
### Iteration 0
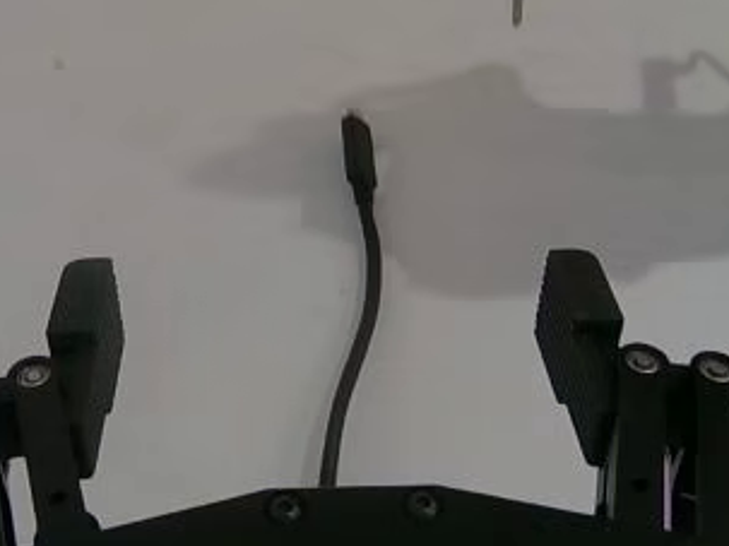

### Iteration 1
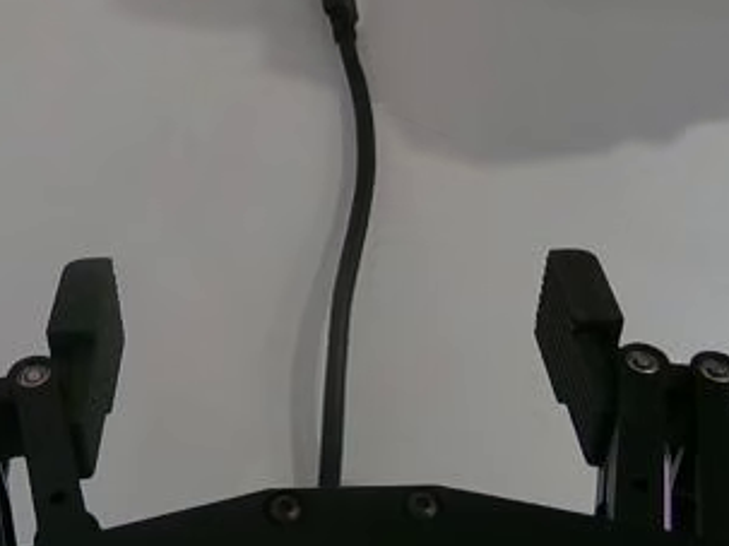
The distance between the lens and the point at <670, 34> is 28 cm.

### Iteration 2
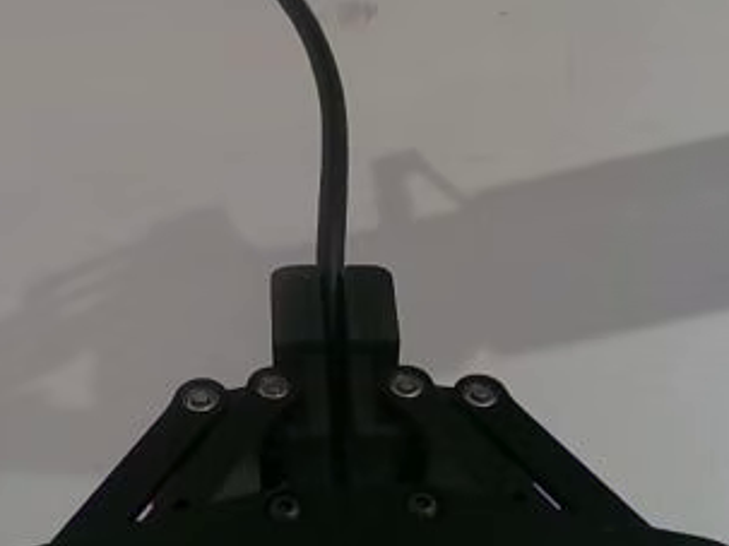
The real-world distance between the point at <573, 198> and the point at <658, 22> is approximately 9 cm.

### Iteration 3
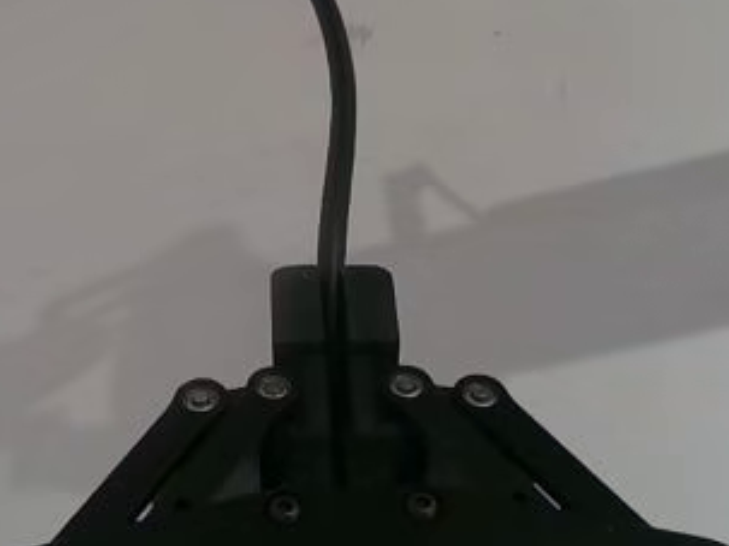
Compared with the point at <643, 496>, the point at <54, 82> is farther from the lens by 17 cm.
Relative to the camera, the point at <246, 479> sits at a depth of 13 cm.
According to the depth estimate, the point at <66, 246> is 36 cm from the camera.
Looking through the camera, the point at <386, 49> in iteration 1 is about 27 cm away.
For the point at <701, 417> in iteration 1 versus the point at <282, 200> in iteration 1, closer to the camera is the point at <701, 417> in iteration 1.
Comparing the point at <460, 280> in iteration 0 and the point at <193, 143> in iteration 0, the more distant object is the point at <193, 143> in iteration 0.
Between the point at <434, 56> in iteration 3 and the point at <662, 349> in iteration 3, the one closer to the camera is the point at <662, 349> in iteration 3.
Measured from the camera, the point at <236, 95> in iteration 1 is 26 cm away.
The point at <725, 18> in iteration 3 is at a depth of 37 cm.
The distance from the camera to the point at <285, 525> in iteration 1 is 11 cm.
